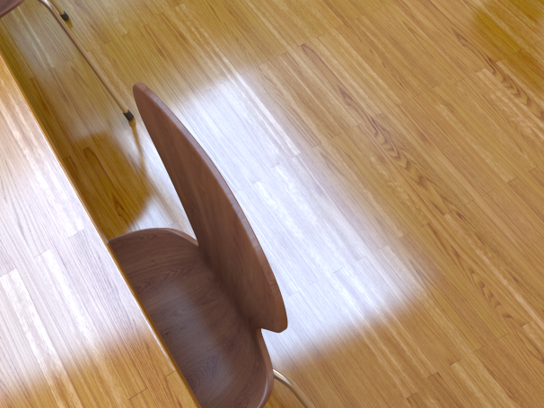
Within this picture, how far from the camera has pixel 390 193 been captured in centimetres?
169

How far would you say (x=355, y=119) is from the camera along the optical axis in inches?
71.3

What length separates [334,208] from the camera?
5.57 ft

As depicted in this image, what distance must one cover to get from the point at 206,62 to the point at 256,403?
3.61 ft

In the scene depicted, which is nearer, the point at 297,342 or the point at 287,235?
the point at 297,342

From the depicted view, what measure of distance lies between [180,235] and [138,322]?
317 millimetres

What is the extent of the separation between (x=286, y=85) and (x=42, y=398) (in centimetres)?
114

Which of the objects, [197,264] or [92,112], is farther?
[92,112]

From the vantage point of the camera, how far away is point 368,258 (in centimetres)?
162

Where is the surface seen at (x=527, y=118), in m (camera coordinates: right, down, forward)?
(0.56, -0.19, 1.73)

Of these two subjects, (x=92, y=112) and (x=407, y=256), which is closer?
(x=407, y=256)

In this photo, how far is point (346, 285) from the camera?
1595 millimetres

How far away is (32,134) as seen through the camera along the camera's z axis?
3.73ft

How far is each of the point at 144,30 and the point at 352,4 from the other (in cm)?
53

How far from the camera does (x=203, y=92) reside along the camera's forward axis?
193cm

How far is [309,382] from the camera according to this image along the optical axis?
1501mm

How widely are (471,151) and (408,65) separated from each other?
283mm

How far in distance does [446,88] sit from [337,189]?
0.36 meters

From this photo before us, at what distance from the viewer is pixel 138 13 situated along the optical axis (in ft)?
6.93

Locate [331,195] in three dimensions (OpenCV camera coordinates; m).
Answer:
(0.13, -0.02, 1.72)

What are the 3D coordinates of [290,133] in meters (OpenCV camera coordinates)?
(0.04, -0.16, 1.82)

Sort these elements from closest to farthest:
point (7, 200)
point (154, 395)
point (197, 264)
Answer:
1. point (154, 395)
2. point (7, 200)
3. point (197, 264)

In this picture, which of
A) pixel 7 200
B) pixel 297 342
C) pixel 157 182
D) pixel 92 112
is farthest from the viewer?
pixel 92 112
